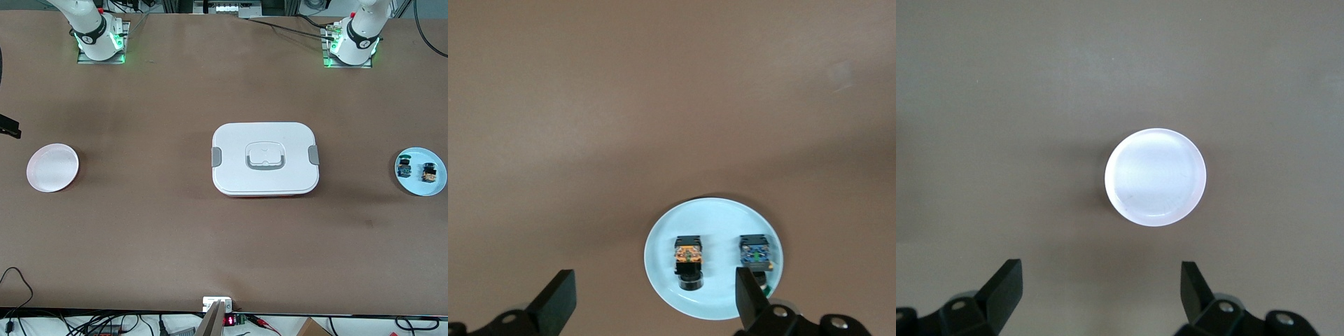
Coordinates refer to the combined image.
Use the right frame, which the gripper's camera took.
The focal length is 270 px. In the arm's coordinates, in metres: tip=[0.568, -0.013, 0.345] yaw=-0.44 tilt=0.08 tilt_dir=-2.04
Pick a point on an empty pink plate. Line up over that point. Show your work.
Empty pink plate: at (1155, 176)
Spot straight below the gripper: (1114, 165)
Error right in the image ≈ 0.076 m
Error up in the image ≈ -0.024 m
Image right, in the arm's axes = (cos(yaw), sin(yaw)) = (cos(-0.44), sin(-0.44)) = (0.905, -0.426)
Image up, in the arm's axes = (-sin(yaw), cos(yaw)) = (0.426, 0.905)
Move = error right · image right + error up · image up = 0.076 · (0.905, -0.426) + (-0.024) · (0.426, 0.905) = (0.059, -0.054) m
New position = tip + move = (0.568, -0.013) + (0.059, -0.054) = (0.627, -0.067) m
Distance to move = √(0.059² + (-0.054)²) = 0.080 m
Lined up before the move (within 0.02 m)? 0.080 ≥ 0.02, so no
